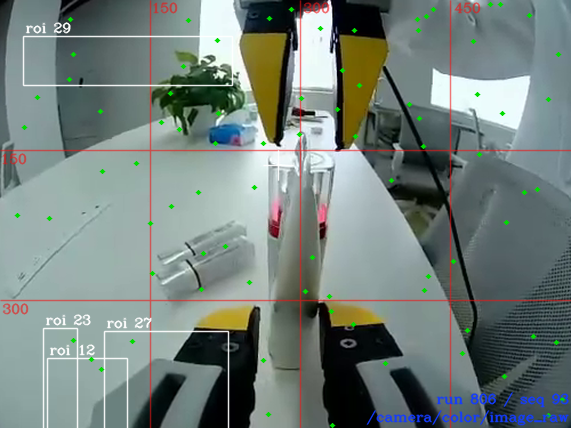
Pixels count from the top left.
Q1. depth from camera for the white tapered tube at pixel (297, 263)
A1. Approx. 94 mm

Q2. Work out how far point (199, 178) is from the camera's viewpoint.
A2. Approx. 527 mm

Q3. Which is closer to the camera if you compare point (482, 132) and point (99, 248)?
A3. Point (99, 248)

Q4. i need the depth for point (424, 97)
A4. Approx. 2009 mm

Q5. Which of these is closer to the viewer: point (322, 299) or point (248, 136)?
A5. Point (322, 299)

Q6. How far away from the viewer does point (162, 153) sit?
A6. Approx. 704 mm

